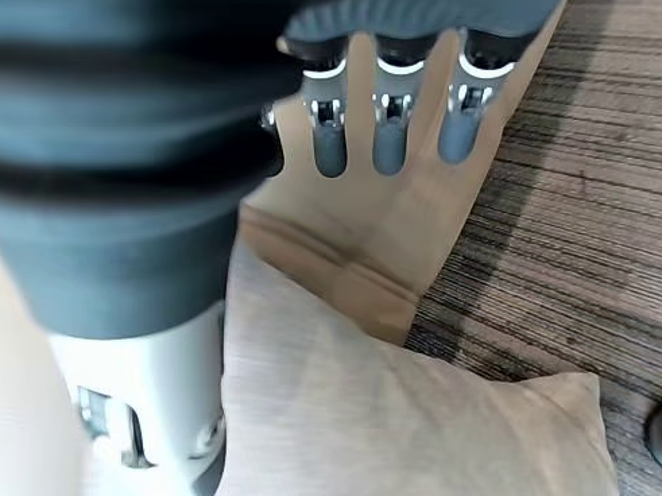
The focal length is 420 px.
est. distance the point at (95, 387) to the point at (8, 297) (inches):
4
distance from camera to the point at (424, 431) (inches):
7
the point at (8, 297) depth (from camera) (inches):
6
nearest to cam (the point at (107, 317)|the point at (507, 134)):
point at (107, 317)
